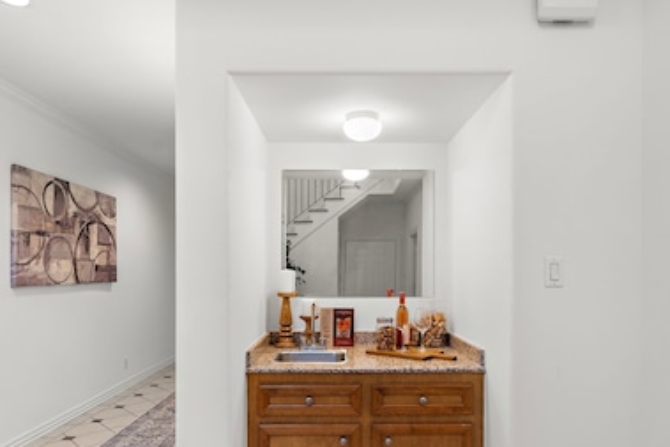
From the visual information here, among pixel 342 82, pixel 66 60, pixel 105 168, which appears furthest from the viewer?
pixel 105 168

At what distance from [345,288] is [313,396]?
986mm

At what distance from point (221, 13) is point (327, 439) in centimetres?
180

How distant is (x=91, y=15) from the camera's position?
2648 mm

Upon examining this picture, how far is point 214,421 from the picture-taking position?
5.50 ft

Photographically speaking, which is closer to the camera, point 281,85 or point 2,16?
point 281,85

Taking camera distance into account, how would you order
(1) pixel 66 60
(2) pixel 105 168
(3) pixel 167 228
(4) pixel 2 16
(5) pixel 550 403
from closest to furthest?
(5) pixel 550 403, (4) pixel 2 16, (1) pixel 66 60, (2) pixel 105 168, (3) pixel 167 228

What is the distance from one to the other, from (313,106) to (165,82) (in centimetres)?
171

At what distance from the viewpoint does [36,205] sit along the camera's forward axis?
3.74 m

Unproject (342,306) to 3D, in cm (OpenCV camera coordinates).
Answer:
(5, 53, 280)

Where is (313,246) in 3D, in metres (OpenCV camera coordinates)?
(-0.13, 0.16, 2.91)

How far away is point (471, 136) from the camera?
7.77ft

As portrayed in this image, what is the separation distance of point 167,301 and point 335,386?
4.96 meters

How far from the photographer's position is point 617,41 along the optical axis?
1850 millimetres

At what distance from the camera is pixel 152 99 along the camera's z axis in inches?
150

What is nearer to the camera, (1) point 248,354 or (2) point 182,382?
(2) point 182,382

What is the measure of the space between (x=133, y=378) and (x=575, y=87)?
529 centimetres

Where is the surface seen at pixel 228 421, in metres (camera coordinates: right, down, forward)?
(-0.41, 0.77, 1.69)

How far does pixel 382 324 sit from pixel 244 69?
1.56 metres

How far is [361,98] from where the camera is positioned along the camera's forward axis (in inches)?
84.7

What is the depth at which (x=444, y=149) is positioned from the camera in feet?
9.47

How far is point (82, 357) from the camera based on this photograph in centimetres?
424

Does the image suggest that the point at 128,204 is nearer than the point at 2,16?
No
